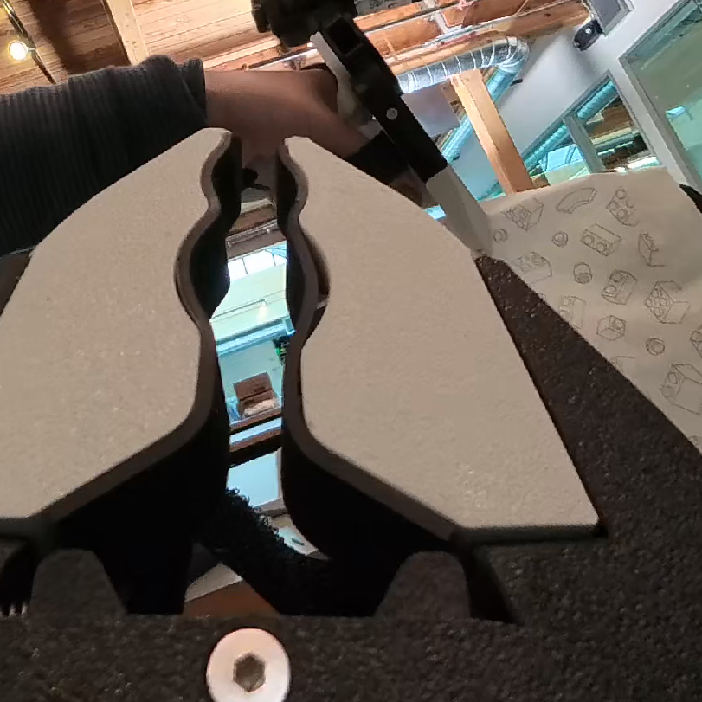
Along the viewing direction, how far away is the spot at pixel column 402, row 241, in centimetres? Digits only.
9.9
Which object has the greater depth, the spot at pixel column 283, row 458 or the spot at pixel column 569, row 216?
spot at pixel column 569, row 216
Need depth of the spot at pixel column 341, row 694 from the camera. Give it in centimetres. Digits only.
5.5
